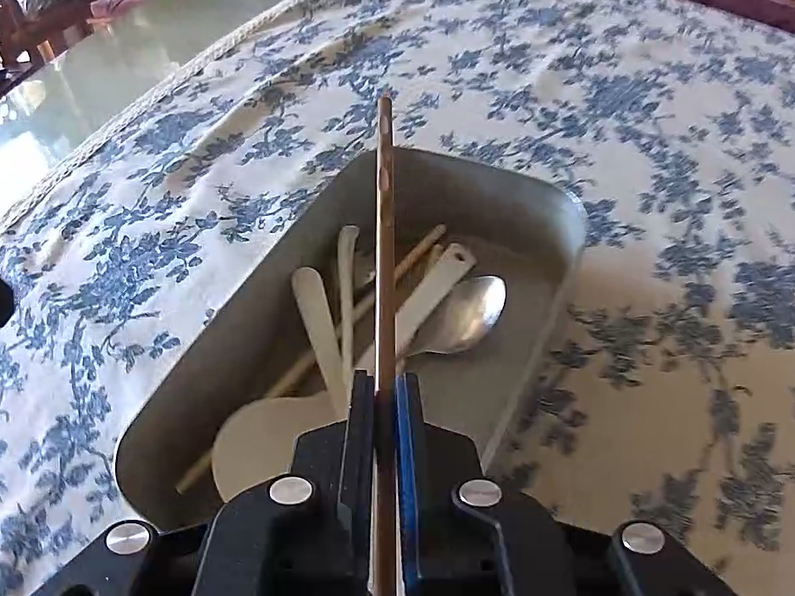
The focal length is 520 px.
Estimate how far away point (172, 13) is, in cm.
68.9
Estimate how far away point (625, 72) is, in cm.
39.9
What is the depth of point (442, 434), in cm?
9.9
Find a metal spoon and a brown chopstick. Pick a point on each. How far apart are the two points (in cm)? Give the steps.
Metal spoon: at (466, 312), depth ≈ 23.3 cm
Brown chopstick: at (384, 216), depth ≈ 16.6 cm
Difference in the image plane ≈ 5.3 cm
Depth difference = 23.3 - 16.6 = 6.7 cm
Distance = √(difference in the image plane² + depth difference²) = √(5.3² + 6.7²) = 8.5 cm
